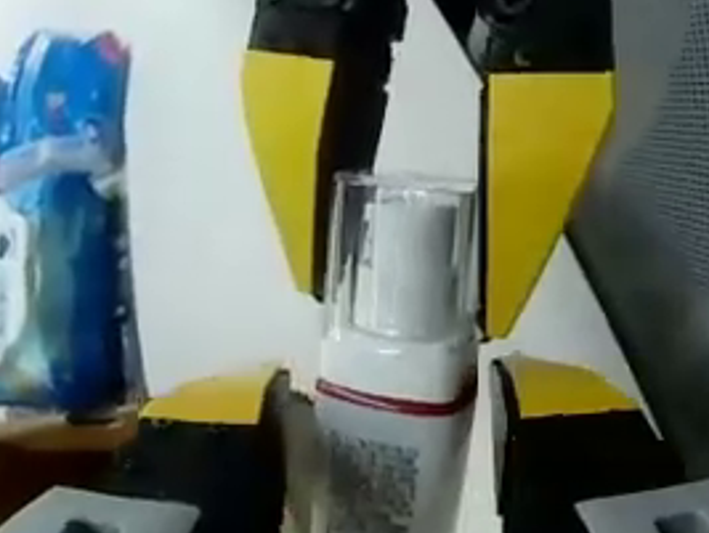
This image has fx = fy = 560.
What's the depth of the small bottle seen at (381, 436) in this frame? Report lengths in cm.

The small bottle seen at (381, 436) sits 9.8 cm from the camera.

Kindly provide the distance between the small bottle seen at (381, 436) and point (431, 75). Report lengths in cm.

Between the small bottle seen at (381, 436) and point (431, 75), the distance is 29.3 cm.

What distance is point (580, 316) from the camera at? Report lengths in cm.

Point (580, 316) is at a depth of 27.0 cm.

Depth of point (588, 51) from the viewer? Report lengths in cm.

Point (588, 51) appears at a camera distance of 7.7 cm.

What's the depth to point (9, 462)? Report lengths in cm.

Point (9, 462) has a depth from the camera of 22.8 cm.

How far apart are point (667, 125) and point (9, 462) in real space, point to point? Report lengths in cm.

The straight-line distance between point (667, 125) and point (9, 462) is 35.5 cm.

